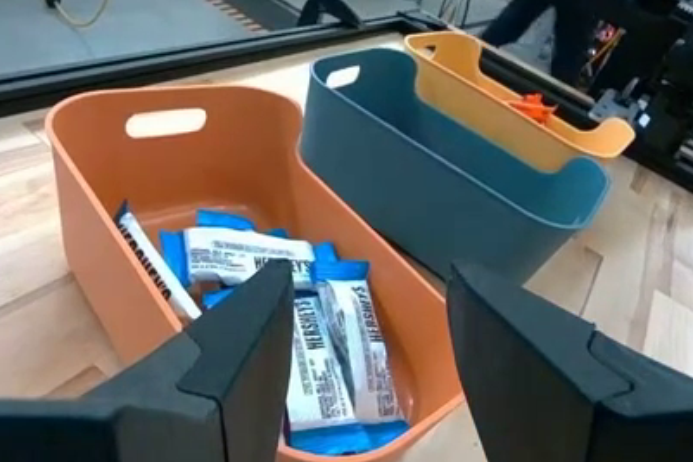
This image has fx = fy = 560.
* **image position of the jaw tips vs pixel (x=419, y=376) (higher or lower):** higher
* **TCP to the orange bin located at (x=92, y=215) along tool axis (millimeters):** 98
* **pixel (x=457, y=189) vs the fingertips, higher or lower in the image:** higher
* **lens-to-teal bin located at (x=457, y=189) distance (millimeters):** 325
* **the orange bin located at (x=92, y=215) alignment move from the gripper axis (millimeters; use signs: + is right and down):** [-97, 27]
